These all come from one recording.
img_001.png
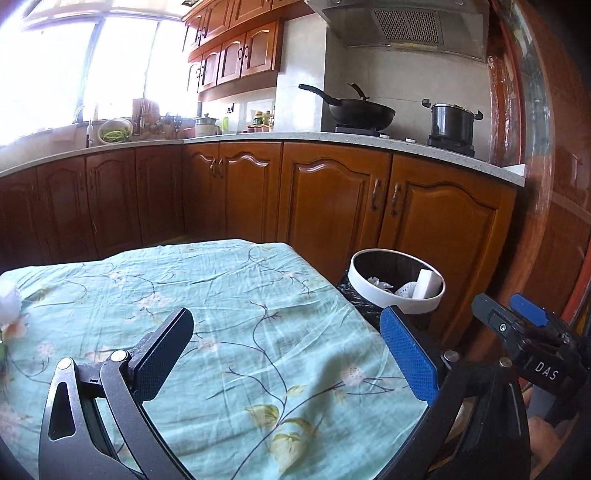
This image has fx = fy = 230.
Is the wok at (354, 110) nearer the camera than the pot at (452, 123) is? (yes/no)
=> no
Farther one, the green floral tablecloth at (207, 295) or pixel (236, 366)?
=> the green floral tablecloth at (207, 295)
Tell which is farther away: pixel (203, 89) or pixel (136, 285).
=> pixel (203, 89)
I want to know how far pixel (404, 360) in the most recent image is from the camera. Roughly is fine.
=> 8 cm
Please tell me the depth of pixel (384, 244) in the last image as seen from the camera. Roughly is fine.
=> 75 cm
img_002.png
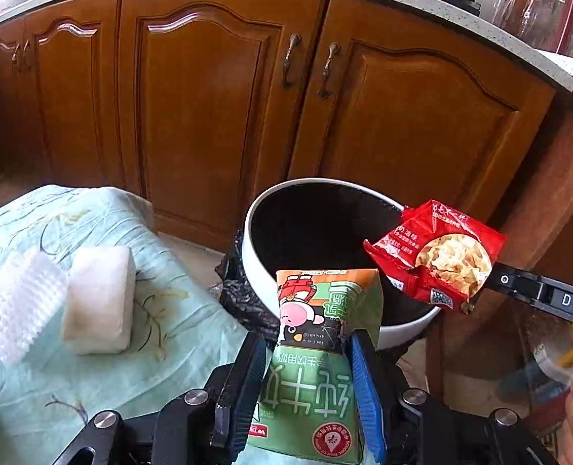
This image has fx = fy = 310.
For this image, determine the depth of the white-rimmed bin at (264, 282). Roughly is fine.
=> 23 cm
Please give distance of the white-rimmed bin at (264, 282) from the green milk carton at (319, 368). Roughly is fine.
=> 13 cm
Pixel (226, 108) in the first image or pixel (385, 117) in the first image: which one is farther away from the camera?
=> pixel (226, 108) in the first image
